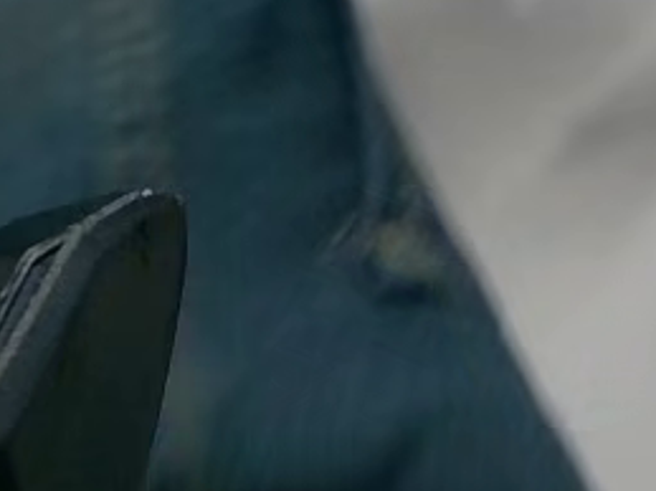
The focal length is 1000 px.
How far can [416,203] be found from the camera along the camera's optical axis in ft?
0.66

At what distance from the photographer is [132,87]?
8.09 inches

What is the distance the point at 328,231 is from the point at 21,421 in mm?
131

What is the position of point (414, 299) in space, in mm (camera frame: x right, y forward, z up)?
(16, 186, -10)

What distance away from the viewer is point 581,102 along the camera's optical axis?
236 mm

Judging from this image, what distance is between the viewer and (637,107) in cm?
23.7

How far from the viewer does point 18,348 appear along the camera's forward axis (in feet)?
0.22

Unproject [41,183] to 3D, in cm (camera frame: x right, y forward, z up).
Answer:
(-5.3, 19.0, 1.2)

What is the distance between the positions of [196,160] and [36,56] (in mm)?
43

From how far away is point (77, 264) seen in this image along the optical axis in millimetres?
74

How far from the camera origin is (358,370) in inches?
6.85

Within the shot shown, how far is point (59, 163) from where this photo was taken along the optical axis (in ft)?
0.63

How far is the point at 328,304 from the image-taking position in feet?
0.60

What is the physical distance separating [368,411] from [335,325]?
1.8 cm

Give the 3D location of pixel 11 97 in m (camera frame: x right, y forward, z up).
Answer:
(-0.062, 0.202, 0.029)
